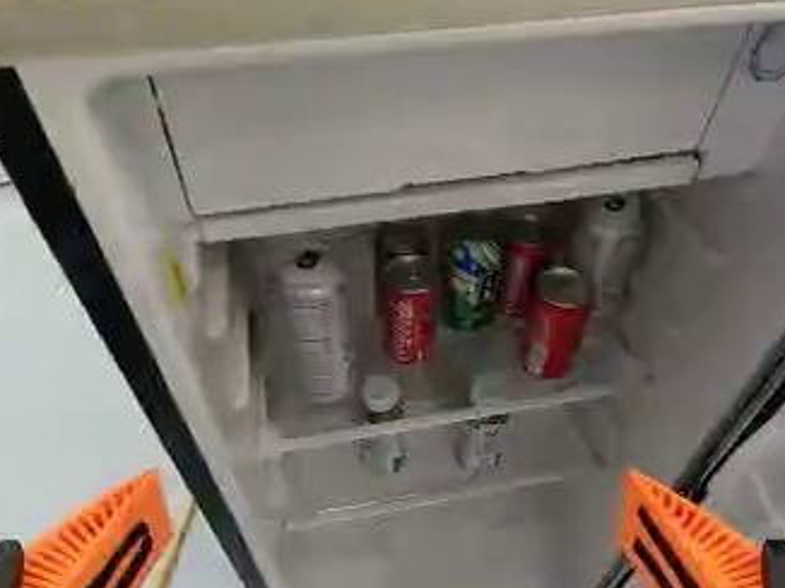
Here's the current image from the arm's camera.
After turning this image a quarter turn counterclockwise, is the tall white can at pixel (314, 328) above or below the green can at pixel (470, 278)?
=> below
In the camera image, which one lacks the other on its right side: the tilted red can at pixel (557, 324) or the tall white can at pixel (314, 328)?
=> the tilted red can
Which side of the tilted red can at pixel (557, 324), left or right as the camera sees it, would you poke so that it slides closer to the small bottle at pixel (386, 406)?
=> right
